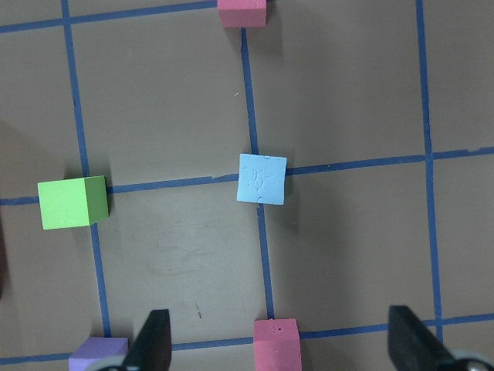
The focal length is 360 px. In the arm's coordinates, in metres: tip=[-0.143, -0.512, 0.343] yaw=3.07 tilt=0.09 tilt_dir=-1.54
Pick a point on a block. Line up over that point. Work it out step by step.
Block: at (71, 202)
Going straight down, the gripper lands at: (262, 221)
Offset right in the image ≈ -0.239 m
Offset up in the image ≈ 0.034 m
Image right, in the arm's axes = (cos(yaw), sin(yaw)) = (cos(3.07), sin(3.07)) = (-0.997, 0.072)
Image up, in the arm's axes = (-sin(yaw), cos(yaw)) = (-0.072, -0.997)
Move = offset right × image right + offset up × image up = -0.239 × (-0.997, 0.072) + 0.034 × (-0.072, -0.997) = (0.236, -0.051) m
New position = tip + move = (-0.143, -0.512) + (0.236, -0.051) = (0.093, -0.563) m
Distance to move = √(0.236² + (-0.051)²) = 0.241 m
Lined up before moving (within 0.02 m)? 0.241 ≥ 0.02, so no
